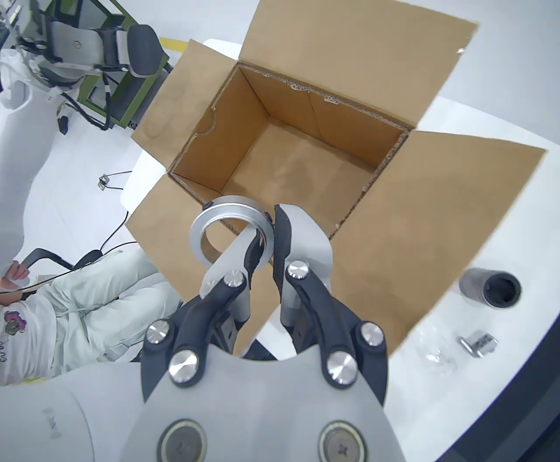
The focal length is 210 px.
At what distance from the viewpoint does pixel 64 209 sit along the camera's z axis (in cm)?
178.4

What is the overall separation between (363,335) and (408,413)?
43.2cm

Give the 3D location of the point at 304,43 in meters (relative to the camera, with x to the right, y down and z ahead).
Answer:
(0.045, -0.253, 0.281)

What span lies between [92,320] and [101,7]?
1.83 metres

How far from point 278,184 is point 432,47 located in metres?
0.32

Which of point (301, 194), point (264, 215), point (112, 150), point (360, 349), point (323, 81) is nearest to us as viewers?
point (360, 349)

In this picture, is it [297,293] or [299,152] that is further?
[299,152]

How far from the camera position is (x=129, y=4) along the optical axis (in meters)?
2.04

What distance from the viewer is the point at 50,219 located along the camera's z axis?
6.047 feet

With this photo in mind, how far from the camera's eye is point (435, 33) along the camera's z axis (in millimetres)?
204

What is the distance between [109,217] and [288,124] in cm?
170.0

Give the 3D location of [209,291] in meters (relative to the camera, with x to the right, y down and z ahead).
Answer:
(-0.025, 0.027, 0.082)

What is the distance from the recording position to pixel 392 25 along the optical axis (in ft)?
0.74

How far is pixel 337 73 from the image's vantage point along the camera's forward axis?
0.26 meters

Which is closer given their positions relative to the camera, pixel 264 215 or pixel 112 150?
pixel 264 215

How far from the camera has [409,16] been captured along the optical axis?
0.21 m

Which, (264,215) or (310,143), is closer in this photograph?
(264,215)

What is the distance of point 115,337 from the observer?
0.68 m

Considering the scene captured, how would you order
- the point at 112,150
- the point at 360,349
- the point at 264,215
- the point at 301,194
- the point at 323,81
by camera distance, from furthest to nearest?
the point at 112,150, the point at 301,194, the point at 323,81, the point at 264,215, the point at 360,349

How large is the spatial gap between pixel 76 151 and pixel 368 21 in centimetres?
261.5

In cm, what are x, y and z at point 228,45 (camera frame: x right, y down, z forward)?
(-12.6, -50.9, 57.5)

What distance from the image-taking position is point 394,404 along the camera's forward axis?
0.33 metres

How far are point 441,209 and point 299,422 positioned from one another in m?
0.21
